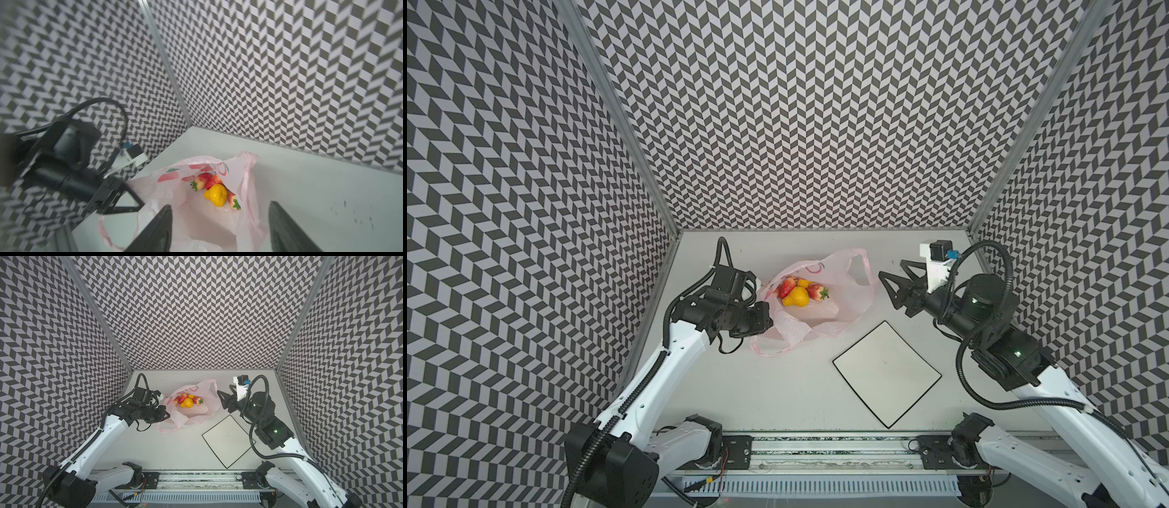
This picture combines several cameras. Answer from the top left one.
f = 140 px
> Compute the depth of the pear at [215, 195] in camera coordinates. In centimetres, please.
45.2cm.
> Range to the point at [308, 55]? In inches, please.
15.8in.
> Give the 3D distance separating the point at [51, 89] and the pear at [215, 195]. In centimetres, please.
67.1cm.
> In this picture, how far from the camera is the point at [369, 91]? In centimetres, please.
36.6cm.
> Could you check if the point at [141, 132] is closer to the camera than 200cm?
Yes.
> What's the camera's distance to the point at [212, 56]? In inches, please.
23.2in.
